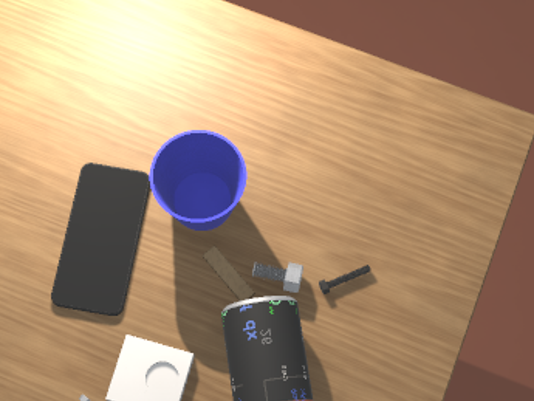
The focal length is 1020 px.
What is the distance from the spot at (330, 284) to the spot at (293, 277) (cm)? 4.1
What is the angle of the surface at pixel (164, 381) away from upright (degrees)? 90
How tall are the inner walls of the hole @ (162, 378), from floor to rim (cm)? 0.3
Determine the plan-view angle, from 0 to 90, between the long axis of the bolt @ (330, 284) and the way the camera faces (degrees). 64
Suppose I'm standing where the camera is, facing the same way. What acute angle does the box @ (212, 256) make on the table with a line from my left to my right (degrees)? 50
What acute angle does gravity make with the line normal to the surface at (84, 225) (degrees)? 0
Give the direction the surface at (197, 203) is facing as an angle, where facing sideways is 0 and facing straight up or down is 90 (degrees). 90
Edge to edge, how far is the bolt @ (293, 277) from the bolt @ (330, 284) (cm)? 1.8
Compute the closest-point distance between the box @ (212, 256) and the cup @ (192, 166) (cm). 1.7
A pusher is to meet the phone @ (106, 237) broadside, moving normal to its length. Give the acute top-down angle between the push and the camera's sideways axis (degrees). 7
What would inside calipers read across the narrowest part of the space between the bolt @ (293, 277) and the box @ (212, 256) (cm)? 0.8
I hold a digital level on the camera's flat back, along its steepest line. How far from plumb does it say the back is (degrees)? 74
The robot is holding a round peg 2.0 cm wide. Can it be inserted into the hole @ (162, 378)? yes
